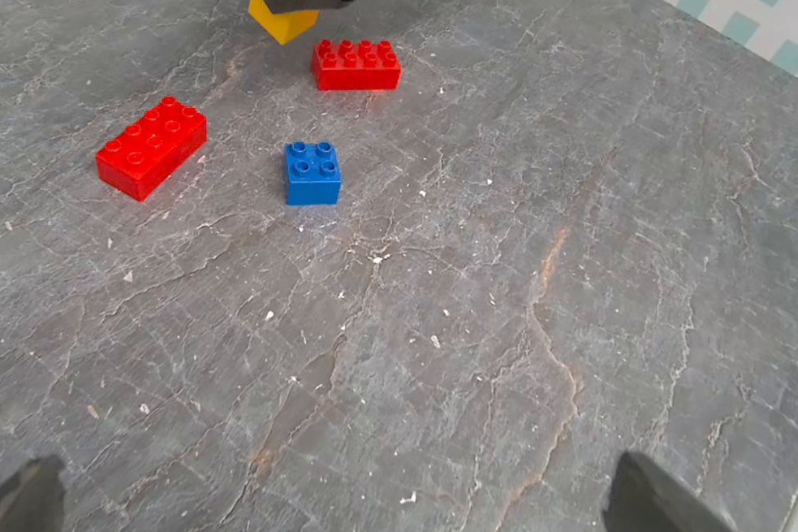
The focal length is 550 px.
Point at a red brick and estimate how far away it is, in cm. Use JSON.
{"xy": [357, 66], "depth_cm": 40.9}
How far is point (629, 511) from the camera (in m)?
0.09
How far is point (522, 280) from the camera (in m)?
0.32
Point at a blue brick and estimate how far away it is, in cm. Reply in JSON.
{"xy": [311, 173], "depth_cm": 32.7}
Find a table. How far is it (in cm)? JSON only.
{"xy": [308, 387], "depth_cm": 25.9}
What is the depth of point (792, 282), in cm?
35.4
